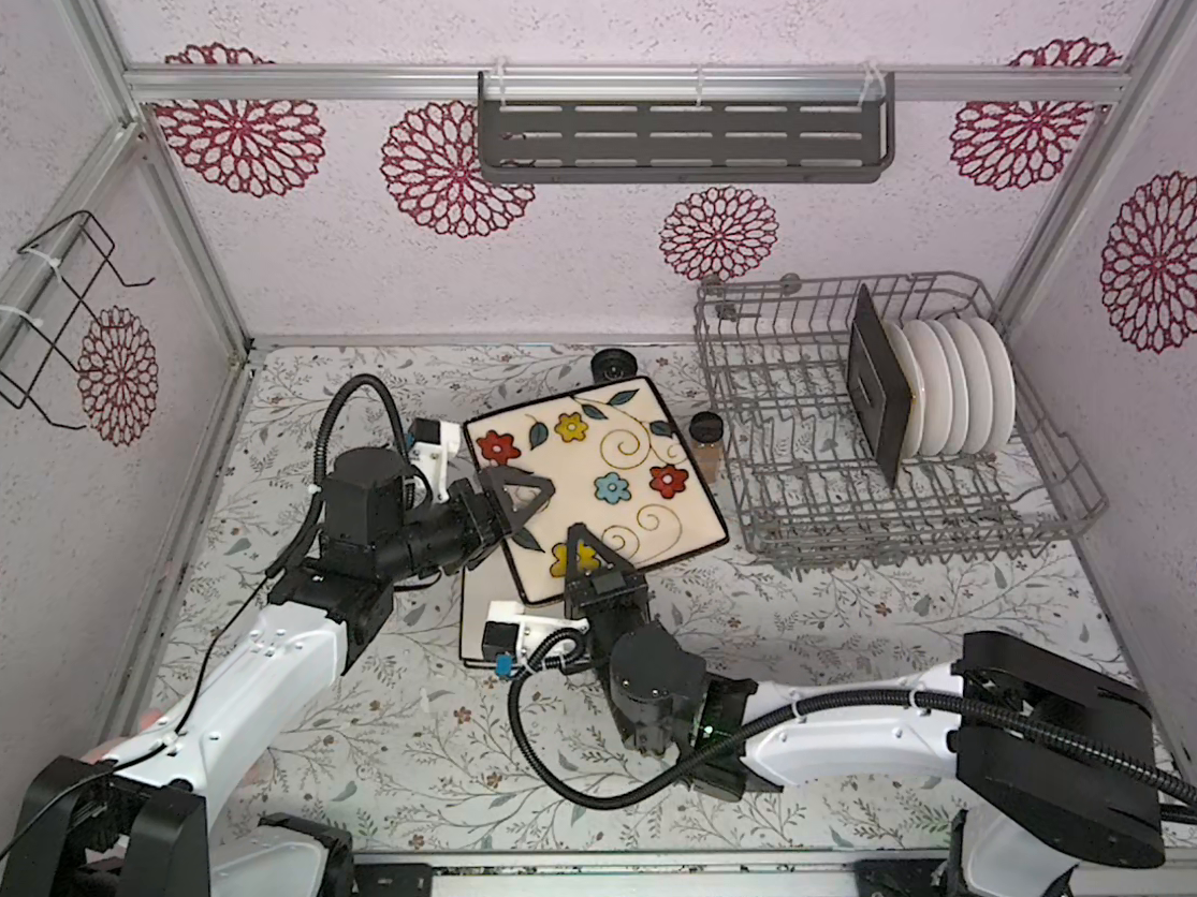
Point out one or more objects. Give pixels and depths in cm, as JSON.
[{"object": "grey wire dish rack", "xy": [805, 484], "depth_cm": 106.2}, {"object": "small amber spice jar", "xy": [706, 427], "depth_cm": 100.1}, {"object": "salt grinder black lid", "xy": [608, 362], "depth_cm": 104.5}]
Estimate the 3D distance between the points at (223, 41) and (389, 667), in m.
0.743
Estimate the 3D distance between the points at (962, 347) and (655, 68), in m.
0.509
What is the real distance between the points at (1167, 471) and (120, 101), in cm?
129.7
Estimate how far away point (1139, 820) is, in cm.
44.1
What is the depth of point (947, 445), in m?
1.010
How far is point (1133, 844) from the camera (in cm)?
43.9
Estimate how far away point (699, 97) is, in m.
0.948
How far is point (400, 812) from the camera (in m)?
0.808
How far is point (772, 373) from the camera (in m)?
1.198
